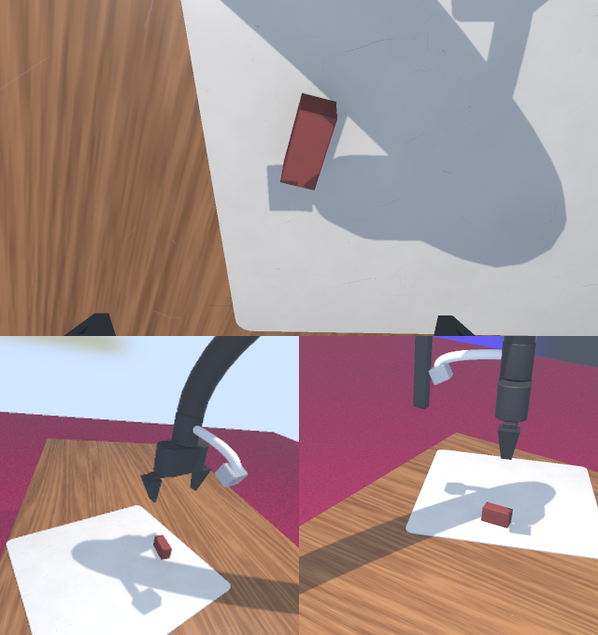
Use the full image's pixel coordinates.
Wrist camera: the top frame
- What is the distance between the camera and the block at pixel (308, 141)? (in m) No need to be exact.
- Roughly 0.22 m.
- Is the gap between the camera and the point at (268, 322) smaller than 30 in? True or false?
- True.
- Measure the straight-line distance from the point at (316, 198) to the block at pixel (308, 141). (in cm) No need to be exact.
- Roughly 6 cm.
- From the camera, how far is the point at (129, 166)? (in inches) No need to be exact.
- Roughly 11 in.
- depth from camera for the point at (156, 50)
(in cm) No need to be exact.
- Roughly 23 cm.
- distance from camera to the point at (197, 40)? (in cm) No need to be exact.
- Roughly 23 cm.
